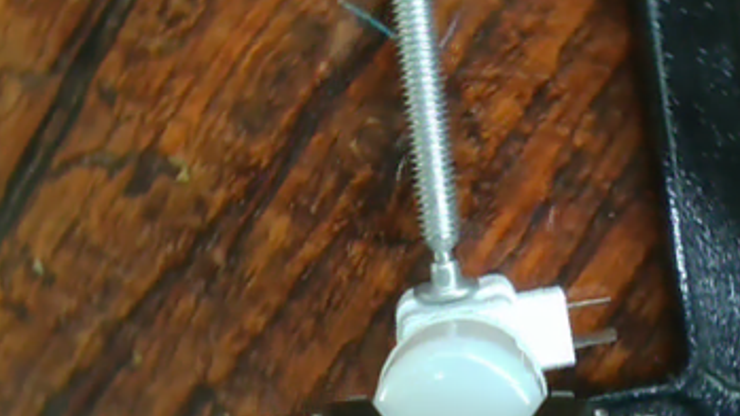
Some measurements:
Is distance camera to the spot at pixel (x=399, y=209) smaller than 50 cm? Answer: Yep.
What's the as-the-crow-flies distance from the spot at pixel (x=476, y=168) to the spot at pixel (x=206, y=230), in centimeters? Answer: Roughly 10 cm in a straight line.
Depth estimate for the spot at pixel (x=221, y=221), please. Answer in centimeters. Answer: 37 cm or so.
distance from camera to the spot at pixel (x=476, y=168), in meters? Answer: The depth is 0.36 m.
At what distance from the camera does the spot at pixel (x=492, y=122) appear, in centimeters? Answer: About 36 cm.
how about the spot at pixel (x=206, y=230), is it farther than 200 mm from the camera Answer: Yep.
